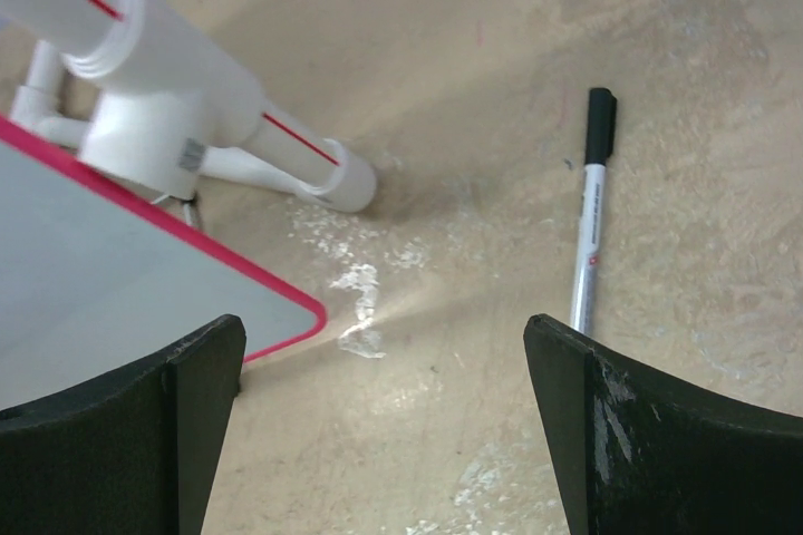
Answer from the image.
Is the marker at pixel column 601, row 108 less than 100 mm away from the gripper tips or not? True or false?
false
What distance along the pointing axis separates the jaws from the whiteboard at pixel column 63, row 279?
Roughly 59 mm.
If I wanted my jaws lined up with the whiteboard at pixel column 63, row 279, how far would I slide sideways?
That's 140 mm to the left.
